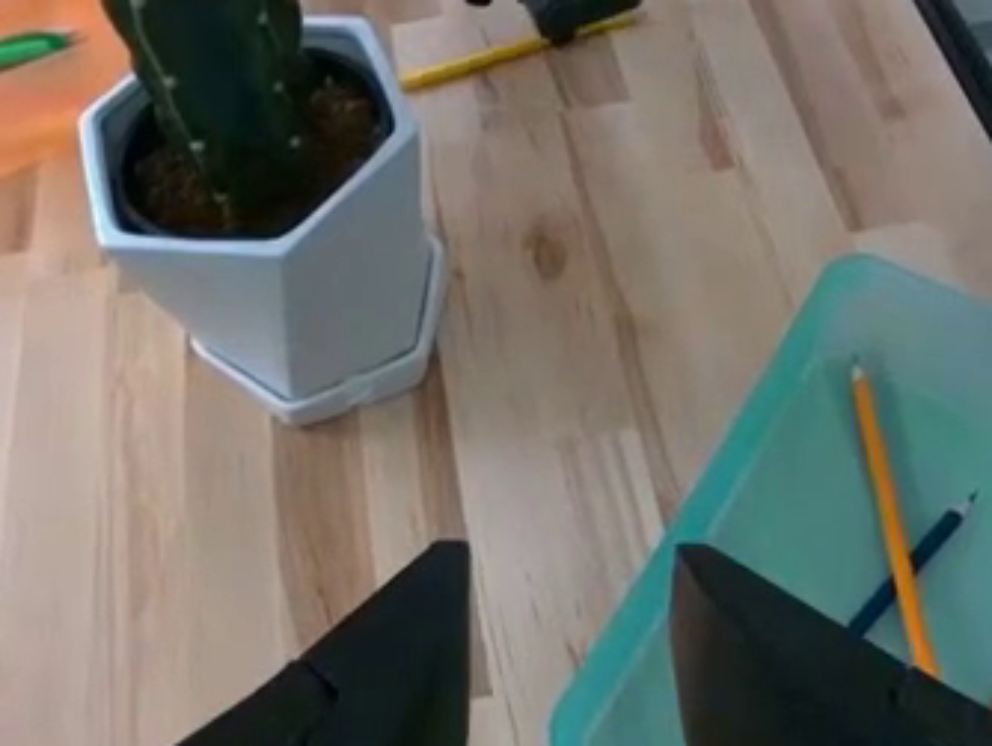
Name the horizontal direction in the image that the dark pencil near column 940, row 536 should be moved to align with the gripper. left
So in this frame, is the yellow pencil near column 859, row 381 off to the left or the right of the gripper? right
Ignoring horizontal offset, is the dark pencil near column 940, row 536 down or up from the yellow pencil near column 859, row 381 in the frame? down
